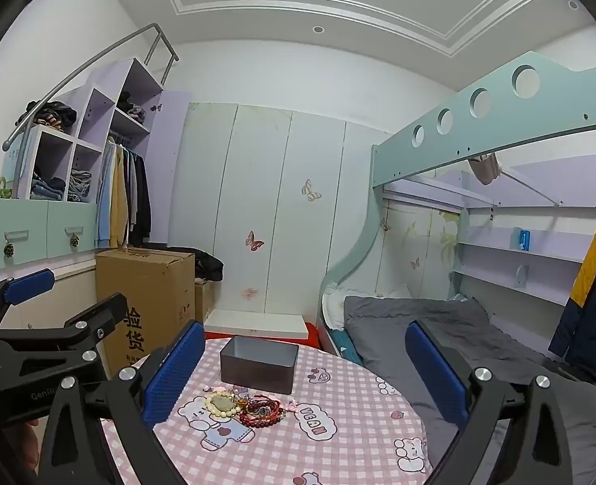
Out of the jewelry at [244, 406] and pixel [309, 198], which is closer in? the jewelry at [244, 406]
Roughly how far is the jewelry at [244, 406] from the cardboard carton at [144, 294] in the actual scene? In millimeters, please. 791 millimetres
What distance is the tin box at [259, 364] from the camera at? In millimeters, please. 407 millimetres
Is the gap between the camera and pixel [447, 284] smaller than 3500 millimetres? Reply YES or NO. YES
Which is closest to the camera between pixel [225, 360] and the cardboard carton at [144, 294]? pixel [225, 360]
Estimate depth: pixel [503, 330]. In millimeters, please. 1169 millimetres
